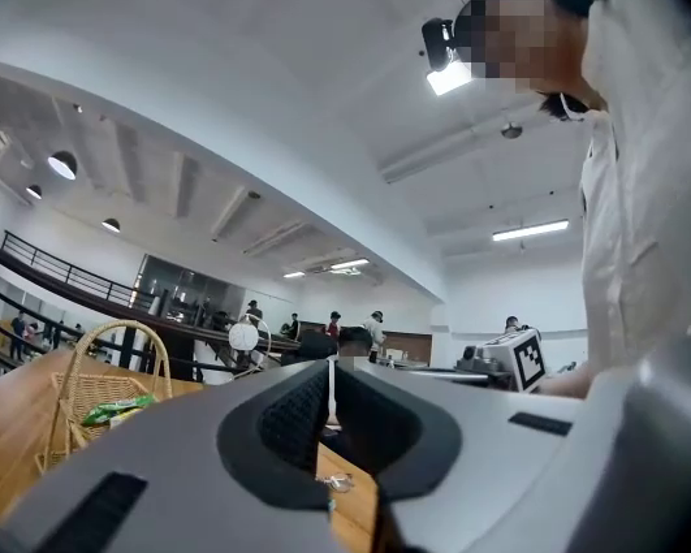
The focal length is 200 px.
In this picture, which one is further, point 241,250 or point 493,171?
point 241,250

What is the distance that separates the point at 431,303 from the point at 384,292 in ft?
4.311

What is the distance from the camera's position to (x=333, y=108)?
76.96 inches

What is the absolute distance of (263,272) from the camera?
609.3 cm

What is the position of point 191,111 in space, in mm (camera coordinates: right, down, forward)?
(-1113, -1230, 923)

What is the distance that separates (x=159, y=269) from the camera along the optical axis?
4276 millimetres

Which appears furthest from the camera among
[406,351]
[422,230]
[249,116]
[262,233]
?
[262,233]

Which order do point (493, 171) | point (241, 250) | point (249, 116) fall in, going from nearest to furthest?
point (249, 116), point (493, 171), point (241, 250)

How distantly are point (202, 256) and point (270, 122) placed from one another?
5.272 meters

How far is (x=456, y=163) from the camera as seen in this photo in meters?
2.338

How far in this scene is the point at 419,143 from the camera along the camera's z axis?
2.265m

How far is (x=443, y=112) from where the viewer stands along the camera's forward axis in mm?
1783

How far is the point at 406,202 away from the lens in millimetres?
3224

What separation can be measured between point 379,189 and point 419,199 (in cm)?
93.1

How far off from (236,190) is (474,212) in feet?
15.535

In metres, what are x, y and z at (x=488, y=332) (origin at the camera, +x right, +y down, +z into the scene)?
(2.897, 1.140, 3.501)

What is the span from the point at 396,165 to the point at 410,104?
0.845 metres

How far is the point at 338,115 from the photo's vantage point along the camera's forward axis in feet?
6.689

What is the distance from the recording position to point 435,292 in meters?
3.708

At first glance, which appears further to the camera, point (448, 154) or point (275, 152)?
point (448, 154)

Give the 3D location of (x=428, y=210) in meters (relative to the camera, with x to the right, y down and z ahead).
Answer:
(1.519, -1.185, 3.344)

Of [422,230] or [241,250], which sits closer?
[422,230]

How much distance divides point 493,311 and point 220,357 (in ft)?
17.932
